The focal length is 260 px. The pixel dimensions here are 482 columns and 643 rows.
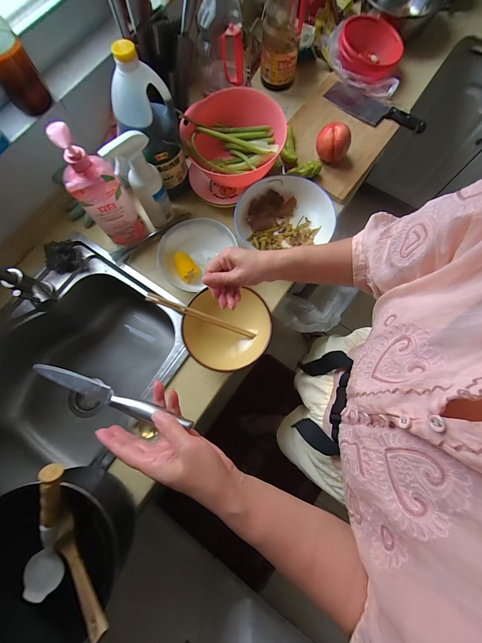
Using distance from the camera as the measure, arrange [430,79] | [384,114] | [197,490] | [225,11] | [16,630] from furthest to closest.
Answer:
[430,79] > [384,114] > [225,11] > [16,630] > [197,490]

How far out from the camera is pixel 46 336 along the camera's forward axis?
0.719m

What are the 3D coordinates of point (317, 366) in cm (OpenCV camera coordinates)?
(15.0, 8.8, 51.7)

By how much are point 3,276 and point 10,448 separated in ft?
1.380

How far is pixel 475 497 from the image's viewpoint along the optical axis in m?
0.164

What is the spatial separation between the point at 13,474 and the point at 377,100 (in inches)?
51.06

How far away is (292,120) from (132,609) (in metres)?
1.295

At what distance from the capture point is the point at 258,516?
27.1 cm

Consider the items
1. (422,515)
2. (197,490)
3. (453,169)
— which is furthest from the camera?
(453,169)

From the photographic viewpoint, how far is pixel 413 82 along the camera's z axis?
0.767 meters

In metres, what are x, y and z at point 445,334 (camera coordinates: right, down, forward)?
(0.166, 0.011, 0.213)

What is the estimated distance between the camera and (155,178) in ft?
1.742

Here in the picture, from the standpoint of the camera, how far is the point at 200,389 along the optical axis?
1.870 feet

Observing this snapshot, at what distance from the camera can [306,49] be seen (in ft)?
2.179

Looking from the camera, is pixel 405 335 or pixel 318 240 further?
pixel 318 240

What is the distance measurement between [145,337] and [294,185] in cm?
56.8

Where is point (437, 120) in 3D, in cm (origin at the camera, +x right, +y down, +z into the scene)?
(76.6, -78.1, 102.5)

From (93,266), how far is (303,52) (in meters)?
0.748

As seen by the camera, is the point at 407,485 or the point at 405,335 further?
the point at 405,335

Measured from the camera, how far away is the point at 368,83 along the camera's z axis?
2.233 feet

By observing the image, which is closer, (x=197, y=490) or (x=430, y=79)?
(x=197, y=490)

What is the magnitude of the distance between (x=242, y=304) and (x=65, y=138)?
0.395m

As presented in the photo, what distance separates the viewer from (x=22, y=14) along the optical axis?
0.537 m
